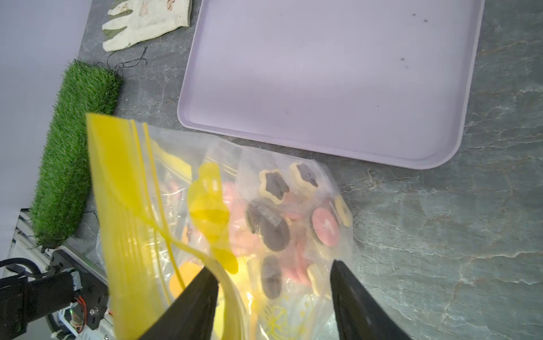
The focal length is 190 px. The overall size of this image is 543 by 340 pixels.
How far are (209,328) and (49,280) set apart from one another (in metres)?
0.49

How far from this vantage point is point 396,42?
0.737ft

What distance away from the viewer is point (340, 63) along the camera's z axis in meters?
0.25

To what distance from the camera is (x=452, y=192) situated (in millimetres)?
194

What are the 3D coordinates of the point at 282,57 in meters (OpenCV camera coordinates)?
(0.014, -0.145, 0.275)

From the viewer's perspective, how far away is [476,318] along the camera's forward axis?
0.583 feet

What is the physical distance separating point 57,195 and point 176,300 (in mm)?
484

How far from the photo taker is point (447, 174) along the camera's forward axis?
0.20m

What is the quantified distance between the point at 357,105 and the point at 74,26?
2.387ft

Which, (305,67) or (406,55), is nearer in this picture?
(406,55)

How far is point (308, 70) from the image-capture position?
259 millimetres

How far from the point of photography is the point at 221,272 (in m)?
0.09

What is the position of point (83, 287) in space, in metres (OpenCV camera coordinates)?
(-0.373, 0.225, 0.375)

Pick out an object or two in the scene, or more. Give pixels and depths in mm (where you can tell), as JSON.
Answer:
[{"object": "cookies", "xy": [274, 232]}, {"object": "lavender tray", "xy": [323, 74], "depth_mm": 252}, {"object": "ziploc bag", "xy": [252, 164]}]

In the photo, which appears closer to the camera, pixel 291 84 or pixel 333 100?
pixel 333 100

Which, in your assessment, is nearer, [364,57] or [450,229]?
[450,229]

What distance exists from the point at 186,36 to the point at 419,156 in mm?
414

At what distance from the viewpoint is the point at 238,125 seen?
290mm
